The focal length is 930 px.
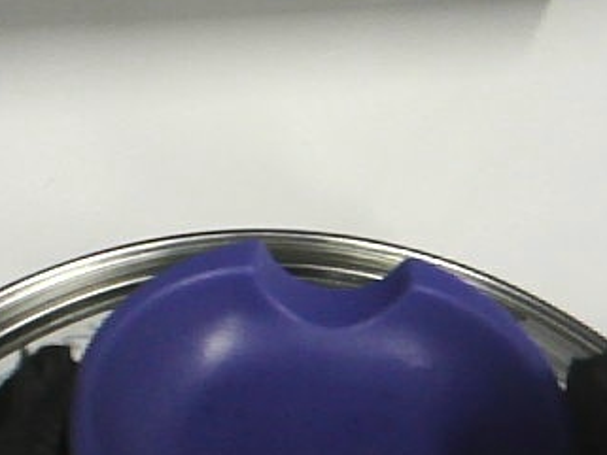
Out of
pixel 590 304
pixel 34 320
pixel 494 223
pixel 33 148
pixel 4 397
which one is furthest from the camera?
pixel 590 304

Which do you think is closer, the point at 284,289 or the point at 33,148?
the point at 284,289

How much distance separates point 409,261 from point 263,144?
1.016 feet

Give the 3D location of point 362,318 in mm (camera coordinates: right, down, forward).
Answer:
(8, 13, 131)

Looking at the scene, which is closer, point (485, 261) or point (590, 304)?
point (485, 261)

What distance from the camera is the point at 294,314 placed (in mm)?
130

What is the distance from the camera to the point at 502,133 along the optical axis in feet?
1.627

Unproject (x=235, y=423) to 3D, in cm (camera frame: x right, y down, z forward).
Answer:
(-0.9, 2.5, 12.1)

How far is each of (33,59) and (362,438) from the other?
299 mm

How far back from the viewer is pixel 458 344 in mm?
127

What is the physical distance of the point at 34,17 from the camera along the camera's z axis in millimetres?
372

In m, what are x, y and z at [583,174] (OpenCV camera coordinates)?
(0.161, -0.030, 0.533)

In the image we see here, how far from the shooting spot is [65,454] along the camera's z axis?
0.386 ft

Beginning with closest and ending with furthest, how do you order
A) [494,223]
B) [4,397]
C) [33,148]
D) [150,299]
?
[4,397]
[150,299]
[33,148]
[494,223]

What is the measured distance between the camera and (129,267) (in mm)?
190

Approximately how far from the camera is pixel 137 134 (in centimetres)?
41.3

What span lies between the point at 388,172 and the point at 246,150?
0.268 feet

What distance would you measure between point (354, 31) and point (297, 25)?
1.17 inches

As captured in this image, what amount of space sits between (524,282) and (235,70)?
234 millimetres

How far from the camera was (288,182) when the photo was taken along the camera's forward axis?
0.456m

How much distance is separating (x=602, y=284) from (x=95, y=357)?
51.1 centimetres

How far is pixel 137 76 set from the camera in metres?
0.401

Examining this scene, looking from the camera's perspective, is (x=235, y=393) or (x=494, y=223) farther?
(x=494, y=223)
